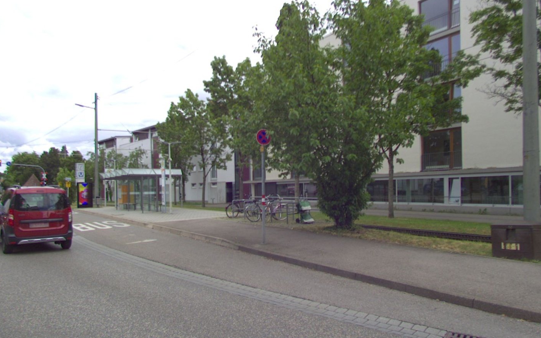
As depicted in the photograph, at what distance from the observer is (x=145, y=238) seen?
1261cm

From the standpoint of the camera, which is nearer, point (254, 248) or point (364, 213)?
point (254, 248)

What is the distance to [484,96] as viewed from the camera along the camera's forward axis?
868 inches

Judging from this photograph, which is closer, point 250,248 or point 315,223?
point 250,248

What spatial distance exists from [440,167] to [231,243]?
18.1 m

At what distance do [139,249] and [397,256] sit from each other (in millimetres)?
6710

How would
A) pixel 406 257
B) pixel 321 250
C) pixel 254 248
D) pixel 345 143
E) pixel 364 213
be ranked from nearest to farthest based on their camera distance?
pixel 406 257
pixel 321 250
pixel 254 248
pixel 345 143
pixel 364 213

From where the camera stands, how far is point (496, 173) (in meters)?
20.3

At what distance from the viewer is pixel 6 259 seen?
28.5 ft

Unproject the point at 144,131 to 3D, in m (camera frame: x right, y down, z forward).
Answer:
(-19.10, -5.56, 57.35)

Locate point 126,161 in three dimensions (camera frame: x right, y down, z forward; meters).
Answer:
(-20.61, -1.08, 53.99)

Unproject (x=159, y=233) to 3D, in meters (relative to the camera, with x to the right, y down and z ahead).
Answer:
(-4.11, 2.31, 13.88)

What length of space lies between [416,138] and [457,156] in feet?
57.3

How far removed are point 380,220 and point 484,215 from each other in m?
5.47

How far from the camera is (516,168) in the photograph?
763 inches

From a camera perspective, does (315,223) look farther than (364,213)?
Yes

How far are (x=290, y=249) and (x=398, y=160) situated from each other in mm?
3691

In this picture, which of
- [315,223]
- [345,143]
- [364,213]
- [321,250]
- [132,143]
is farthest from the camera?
[132,143]

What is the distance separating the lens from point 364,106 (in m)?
10.3

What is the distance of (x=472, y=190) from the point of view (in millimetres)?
25133

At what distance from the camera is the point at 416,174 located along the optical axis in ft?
77.6

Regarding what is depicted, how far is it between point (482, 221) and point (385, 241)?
8.63m

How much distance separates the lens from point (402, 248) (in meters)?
8.93
